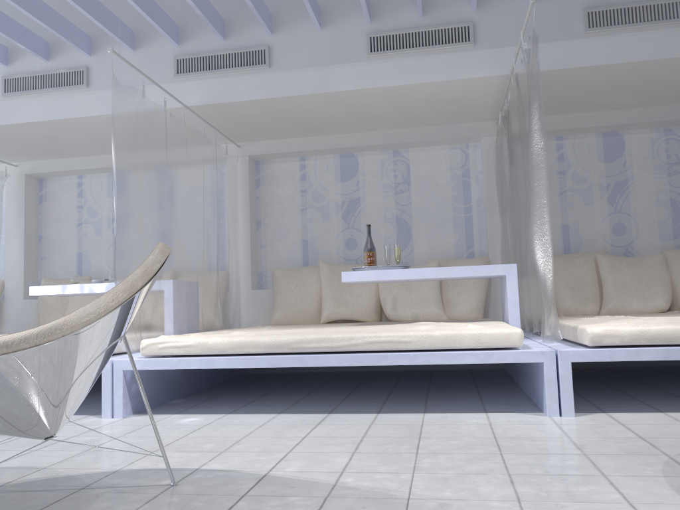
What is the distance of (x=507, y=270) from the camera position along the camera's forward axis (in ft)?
11.6

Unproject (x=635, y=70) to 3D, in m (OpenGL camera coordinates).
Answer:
(1.94, 1.21, -3.86)

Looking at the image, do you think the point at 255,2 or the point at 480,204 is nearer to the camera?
the point at 255,2

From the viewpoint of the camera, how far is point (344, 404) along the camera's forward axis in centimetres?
323

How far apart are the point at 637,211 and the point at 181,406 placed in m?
3.79

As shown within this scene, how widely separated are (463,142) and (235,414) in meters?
3.09

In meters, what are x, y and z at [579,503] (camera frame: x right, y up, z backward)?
(0.62, -0.65, -1.53)

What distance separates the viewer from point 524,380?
342 centimetres

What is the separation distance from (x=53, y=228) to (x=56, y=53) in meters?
1.87

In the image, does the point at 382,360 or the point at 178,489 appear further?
the point at 382,360

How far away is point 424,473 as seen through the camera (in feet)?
6.09

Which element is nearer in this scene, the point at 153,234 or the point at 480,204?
the point at 153,234

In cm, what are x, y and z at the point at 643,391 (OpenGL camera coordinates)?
(169, -76, -329)

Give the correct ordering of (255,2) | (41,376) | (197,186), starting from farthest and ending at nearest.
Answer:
(197,186), (255,2), (41,376)

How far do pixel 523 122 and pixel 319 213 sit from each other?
2.30 metres

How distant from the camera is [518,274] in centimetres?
362

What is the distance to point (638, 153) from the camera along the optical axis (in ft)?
15.7

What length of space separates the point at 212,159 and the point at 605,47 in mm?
2881

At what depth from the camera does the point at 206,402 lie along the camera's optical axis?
11.3 feet

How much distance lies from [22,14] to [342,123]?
102 inches

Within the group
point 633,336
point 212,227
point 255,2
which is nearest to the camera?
point 633,336

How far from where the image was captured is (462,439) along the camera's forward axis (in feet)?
7.53

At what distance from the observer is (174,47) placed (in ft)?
14.0
